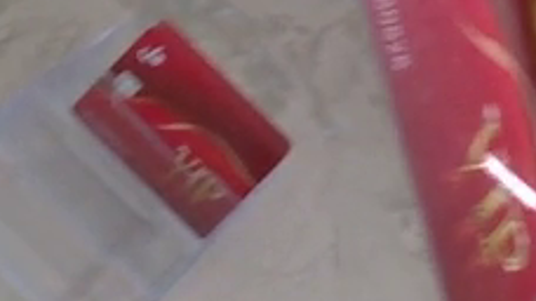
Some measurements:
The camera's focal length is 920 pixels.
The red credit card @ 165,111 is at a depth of 42 cm.
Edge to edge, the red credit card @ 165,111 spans 6 cm.
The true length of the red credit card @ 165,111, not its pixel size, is 8 cm.
